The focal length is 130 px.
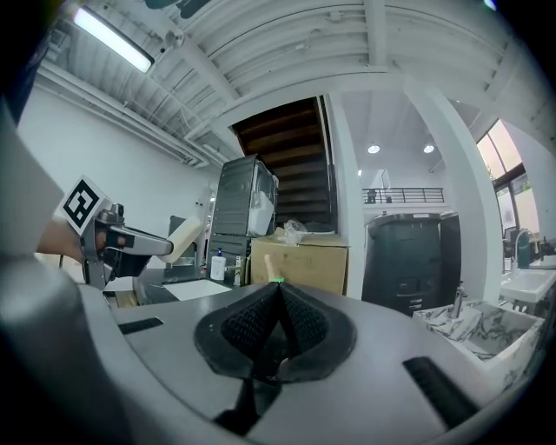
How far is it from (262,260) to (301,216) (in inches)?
80.75

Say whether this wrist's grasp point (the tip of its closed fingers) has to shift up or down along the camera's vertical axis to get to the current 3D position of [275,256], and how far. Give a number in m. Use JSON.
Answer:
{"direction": "down", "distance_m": 0.144}

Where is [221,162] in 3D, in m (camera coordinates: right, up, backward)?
(-1.236, 1.225, -2.521)

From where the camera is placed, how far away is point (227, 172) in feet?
4.555

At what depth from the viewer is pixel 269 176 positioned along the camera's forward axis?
1530 millimetres

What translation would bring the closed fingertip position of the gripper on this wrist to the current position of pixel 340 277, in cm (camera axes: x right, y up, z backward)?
(29.9, -22.1, -45.3)

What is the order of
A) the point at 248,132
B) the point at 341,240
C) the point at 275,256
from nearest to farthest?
1. the point at 275,256
2. the point at 341,240
3. the point at 248,132

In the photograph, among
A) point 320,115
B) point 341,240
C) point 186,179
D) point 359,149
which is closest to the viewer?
point 341,240

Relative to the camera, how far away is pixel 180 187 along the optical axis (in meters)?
2.264

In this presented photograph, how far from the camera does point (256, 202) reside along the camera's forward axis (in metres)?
1.272

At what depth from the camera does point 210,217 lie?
295.9cm

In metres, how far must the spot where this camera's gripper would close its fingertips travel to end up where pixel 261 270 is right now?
0.663

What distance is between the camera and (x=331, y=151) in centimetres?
202.9

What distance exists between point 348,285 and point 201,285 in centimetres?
86.8

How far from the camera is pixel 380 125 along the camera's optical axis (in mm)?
3095

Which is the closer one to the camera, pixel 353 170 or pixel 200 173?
pixel 353 170

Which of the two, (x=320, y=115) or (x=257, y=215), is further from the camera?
(x=320, y=115)

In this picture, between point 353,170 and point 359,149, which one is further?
point 359,149

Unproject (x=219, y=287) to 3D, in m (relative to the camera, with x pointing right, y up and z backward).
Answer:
(-0.348, -0.392, -0.675)

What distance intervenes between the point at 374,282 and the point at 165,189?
3261mm

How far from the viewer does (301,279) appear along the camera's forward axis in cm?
61.8

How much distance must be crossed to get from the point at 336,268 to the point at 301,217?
2.136m

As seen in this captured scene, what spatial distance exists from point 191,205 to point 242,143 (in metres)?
1.692

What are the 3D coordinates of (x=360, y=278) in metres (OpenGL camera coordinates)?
(0.489, -0.353, -0.676)

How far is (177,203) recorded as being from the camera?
7.298ft

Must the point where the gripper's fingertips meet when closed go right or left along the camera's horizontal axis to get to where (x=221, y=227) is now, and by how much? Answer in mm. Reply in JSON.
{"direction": "left", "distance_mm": 572}

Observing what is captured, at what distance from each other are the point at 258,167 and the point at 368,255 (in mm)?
1294
